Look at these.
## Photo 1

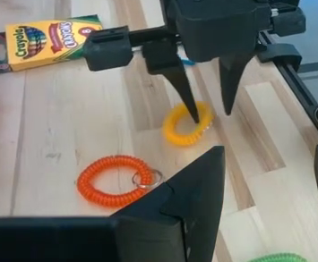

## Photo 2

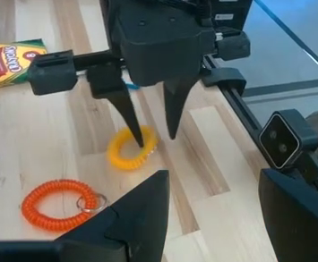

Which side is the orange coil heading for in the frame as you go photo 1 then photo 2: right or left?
left
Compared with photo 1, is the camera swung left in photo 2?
no
